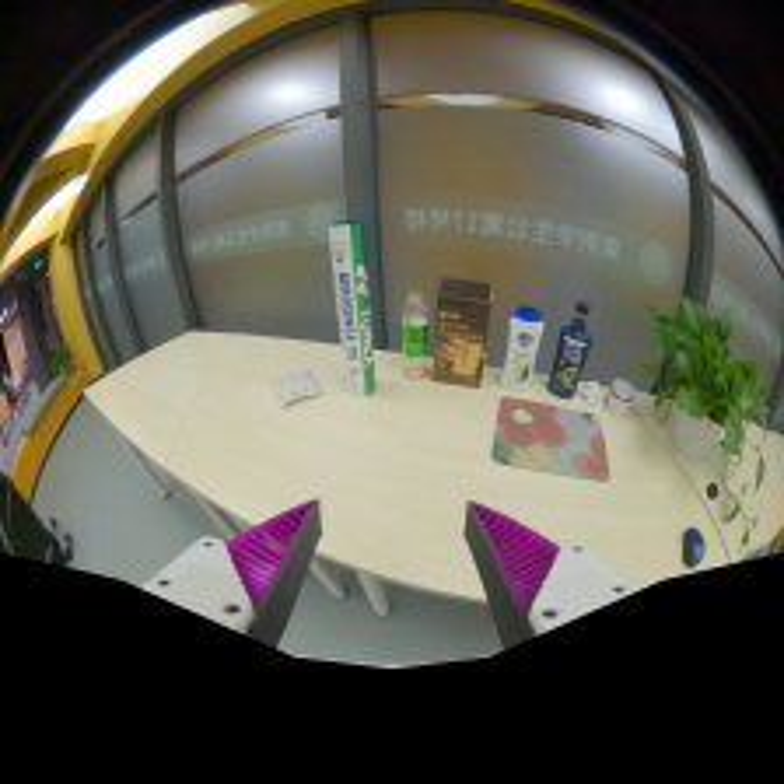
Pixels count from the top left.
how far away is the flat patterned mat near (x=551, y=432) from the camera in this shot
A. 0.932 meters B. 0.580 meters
B
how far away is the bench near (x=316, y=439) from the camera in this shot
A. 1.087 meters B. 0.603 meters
B
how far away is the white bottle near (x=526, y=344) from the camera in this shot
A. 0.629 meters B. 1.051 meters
A
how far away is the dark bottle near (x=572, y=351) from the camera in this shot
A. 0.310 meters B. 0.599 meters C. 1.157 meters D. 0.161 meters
B
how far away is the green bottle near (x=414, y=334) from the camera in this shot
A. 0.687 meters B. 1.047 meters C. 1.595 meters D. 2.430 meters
A
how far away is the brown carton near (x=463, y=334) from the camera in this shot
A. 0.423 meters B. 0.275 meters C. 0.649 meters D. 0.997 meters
C
